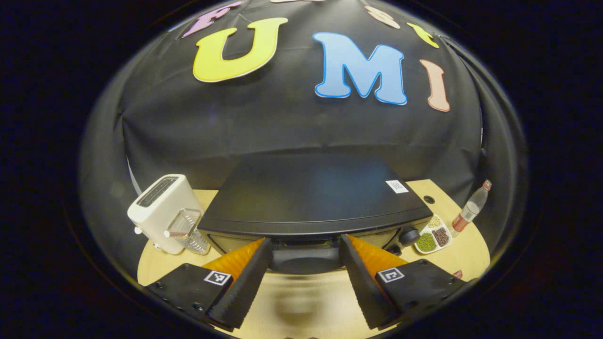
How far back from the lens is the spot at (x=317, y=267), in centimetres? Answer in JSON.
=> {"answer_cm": 13.2}
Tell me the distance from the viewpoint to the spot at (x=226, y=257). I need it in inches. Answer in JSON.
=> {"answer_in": 3.6}
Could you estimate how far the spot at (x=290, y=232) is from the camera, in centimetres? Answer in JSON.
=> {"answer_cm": 15.6}
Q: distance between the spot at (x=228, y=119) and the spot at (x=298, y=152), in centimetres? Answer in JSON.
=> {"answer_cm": 25.0}
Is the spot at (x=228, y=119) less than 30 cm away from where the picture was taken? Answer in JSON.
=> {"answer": false}
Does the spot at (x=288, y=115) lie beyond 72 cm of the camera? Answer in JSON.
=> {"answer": false}
